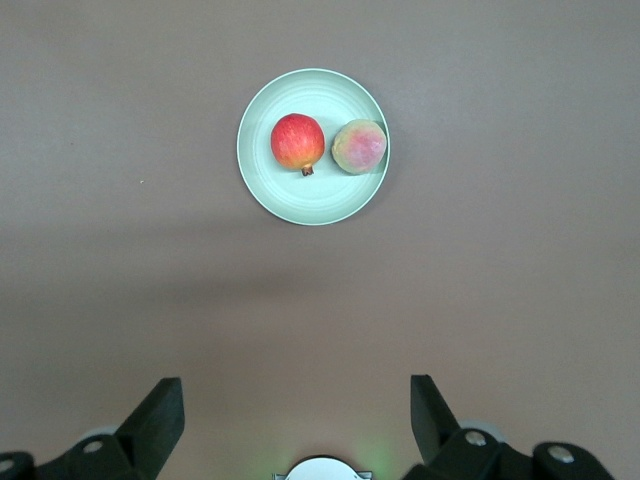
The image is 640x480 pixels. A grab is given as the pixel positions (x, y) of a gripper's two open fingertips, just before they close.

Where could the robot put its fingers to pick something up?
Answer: [[288, 172], [308, 111]]

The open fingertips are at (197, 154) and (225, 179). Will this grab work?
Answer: No

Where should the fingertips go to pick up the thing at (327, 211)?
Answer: [[232, 115], [257, 128]]

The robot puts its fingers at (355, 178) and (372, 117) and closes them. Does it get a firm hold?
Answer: Yes

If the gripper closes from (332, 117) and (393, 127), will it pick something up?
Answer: No

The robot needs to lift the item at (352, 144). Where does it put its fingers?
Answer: [[350, 115], [366, 177]]

